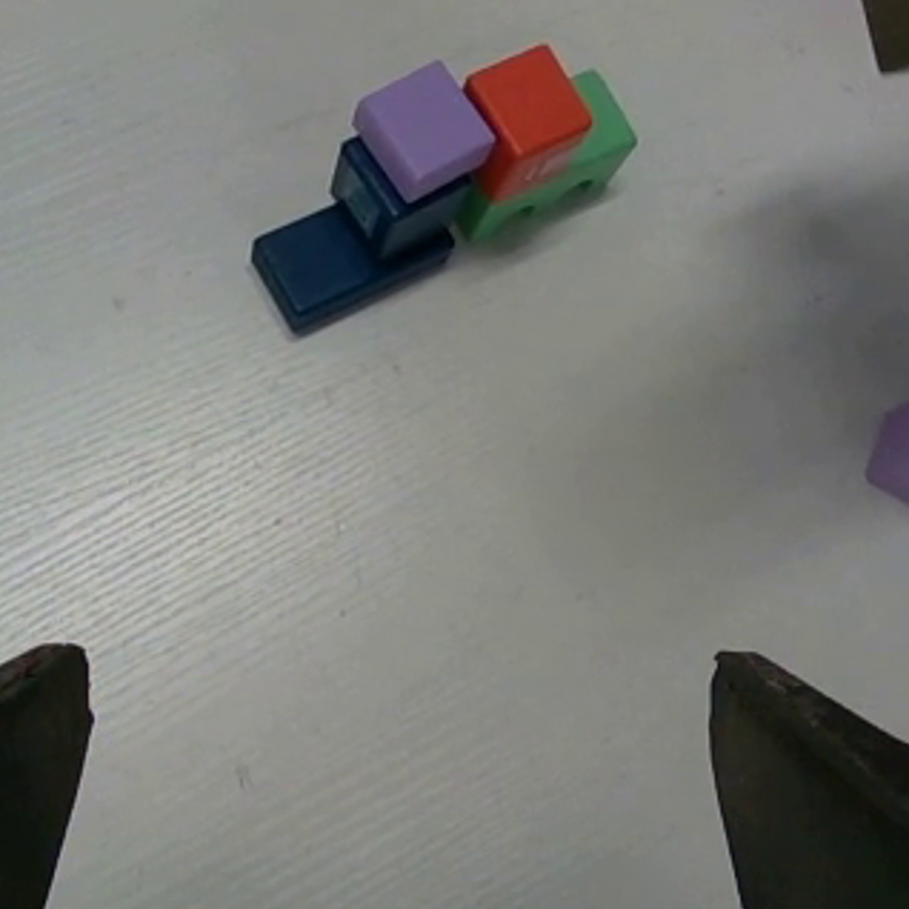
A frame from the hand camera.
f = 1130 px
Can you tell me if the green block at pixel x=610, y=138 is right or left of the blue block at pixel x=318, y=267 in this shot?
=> right
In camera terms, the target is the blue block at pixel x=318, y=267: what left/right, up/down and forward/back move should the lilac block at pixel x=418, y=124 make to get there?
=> left 32 millimetres, down 33 millimetres, forward 34 millimetres
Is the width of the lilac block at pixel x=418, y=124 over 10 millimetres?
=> yes
